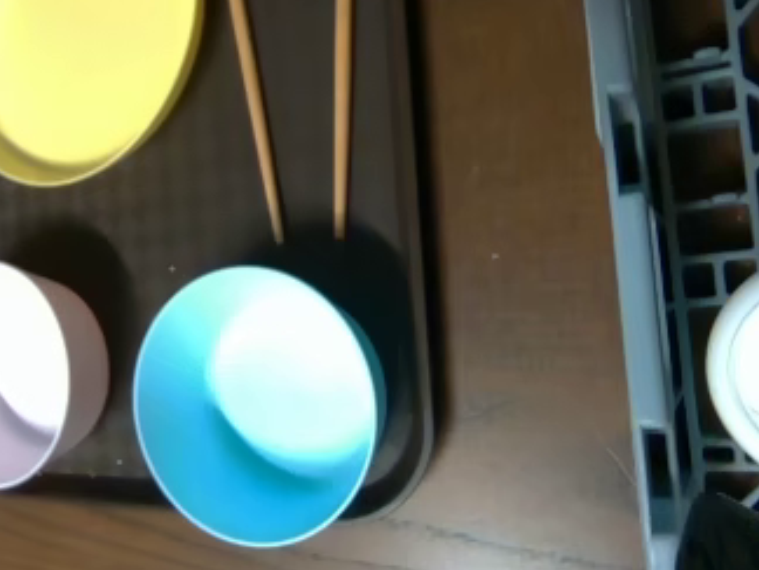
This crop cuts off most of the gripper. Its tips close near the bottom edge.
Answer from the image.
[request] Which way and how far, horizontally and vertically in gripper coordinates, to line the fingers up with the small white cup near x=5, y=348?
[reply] Left: 16.6 cm, down: 14.6 cm.
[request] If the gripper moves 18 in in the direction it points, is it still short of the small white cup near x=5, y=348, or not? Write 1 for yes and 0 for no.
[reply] 0
